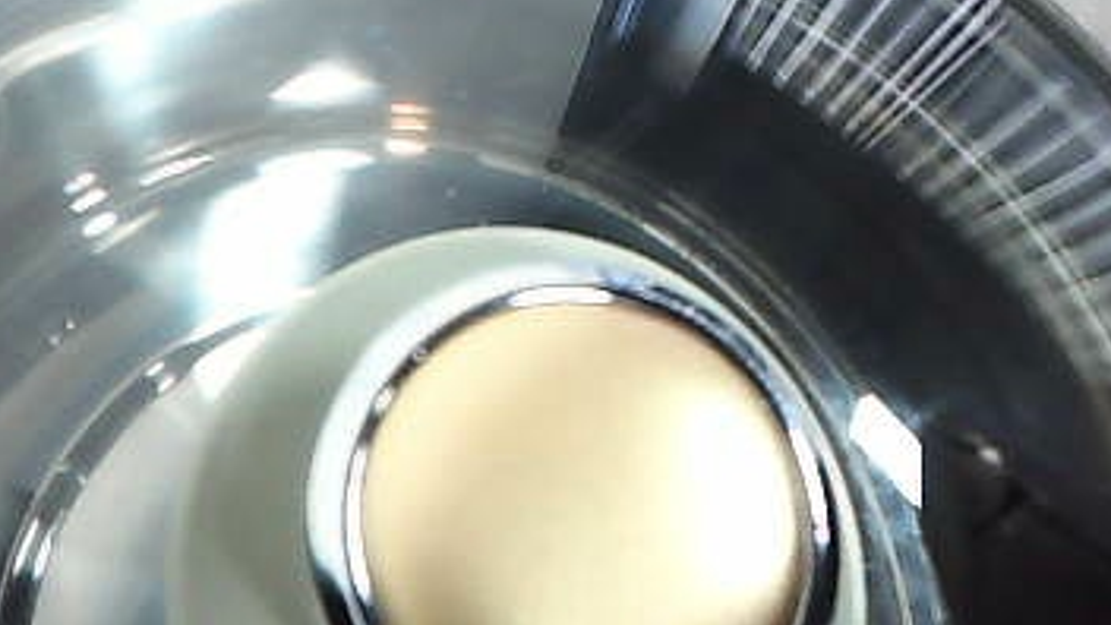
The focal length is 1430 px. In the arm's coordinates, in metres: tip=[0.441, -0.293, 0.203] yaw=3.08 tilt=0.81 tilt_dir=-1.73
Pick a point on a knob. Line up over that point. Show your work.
Knob: at (582, 566)
Spot straight below the gripper: (439, 468)
Offset right in the image ≈ 0.013 m
Offset up in the image ≈ -0.010 m
Image right, in the arm's axes = (cos(yaw), sin(yaw)) = (cos(3.08), sin(3.08)) = (-0.998, 0.062)
Image up, in the arm's axes = (-sin(yaw), cos(yaw)) = (-0.062, -0.998)
Move = offset right × image right + offset up × image up = 0.013 × (-0.998, 0.062) + (-0.010) × (-0.062, -0.998) = (-0.012, 0.011) m
Goal = tip + move = (0.441, -0.293) + (-0.012, 0.011) = (0.429, -0.282) m
Distance to move = √((-0.012)² + 0.011²) = 0.016 m
Lined up before moving (within 0.02 m)? 0.016 < 0.02, so yes
